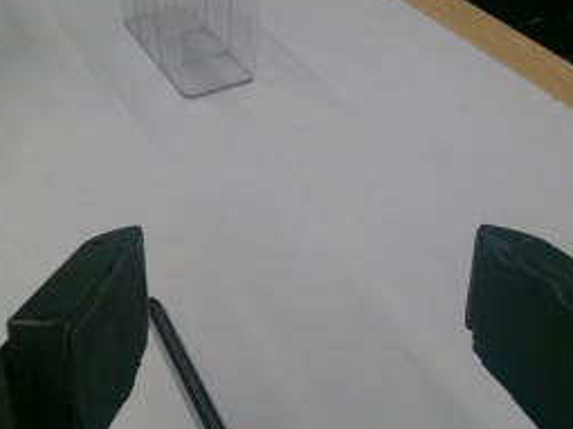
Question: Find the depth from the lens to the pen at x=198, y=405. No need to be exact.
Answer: 21cm

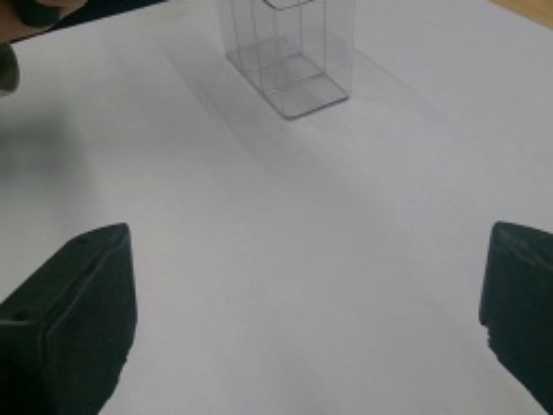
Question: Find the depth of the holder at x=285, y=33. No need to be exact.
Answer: 32cm

